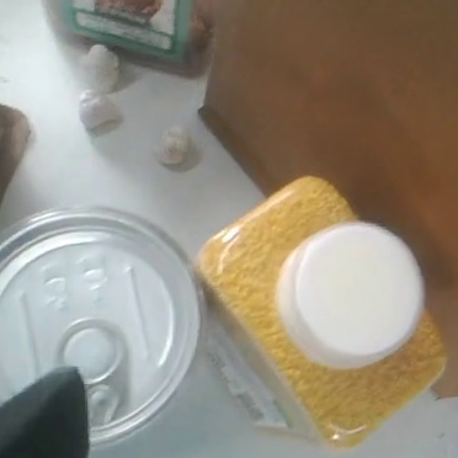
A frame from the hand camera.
The bottle and the tin at (79, 320): which one is closer to the gripper's fingertips? Answer in JSON. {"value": "bottle"}
Sideways direction to move the gripper toward the bag at (448, 136)? Answer in JSON. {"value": "right"}
Quick one: down or up in the image to get the gripper lined up with the bag at (448, 136)? Answer in JSON. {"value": "up"}
